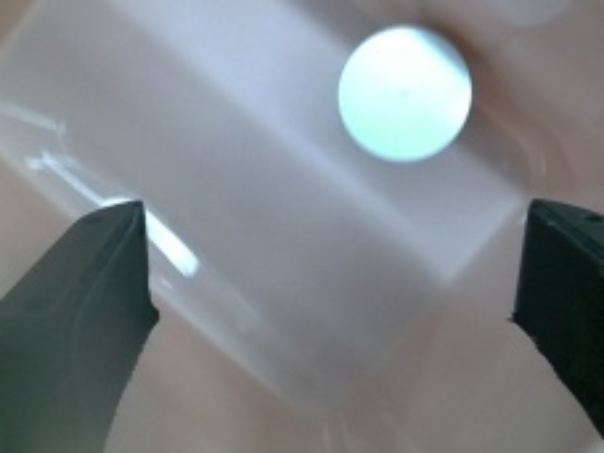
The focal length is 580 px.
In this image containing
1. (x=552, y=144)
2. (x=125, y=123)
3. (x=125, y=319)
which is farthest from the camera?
(x=125, y=123)

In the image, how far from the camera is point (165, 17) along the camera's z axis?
0.751 ft

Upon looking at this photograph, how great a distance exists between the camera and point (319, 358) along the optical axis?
244 millimetres

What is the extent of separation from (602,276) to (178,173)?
0.601ft

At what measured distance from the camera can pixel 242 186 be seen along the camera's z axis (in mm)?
236

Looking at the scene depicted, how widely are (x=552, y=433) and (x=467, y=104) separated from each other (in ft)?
0.30

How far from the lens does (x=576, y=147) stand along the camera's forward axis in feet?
0.64

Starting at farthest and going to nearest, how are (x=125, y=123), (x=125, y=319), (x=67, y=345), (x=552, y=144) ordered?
(x=125, y=123)
(x=552, y=144)
(x=125, y=319)
(x=67, y=345)

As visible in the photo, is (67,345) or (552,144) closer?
(67,345)

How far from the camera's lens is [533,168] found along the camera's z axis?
228mm

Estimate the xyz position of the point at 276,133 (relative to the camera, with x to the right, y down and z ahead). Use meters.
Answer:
(-0.010, -0.038, 0.233)

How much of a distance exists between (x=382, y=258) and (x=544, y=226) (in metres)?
0.14

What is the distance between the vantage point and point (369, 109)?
0.571 feet

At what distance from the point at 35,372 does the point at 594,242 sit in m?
0.08

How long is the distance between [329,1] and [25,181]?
14.6 centimetres

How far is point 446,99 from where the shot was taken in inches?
6.78

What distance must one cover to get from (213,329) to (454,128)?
0.428ft

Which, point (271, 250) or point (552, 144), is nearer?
point (552, 144)

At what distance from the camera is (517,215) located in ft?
0.75

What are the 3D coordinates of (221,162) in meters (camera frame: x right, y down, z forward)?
(-0.033, -0.026, 0.235)

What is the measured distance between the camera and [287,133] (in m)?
0.23

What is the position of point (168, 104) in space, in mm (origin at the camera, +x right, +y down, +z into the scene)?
(-55, -50, 233)
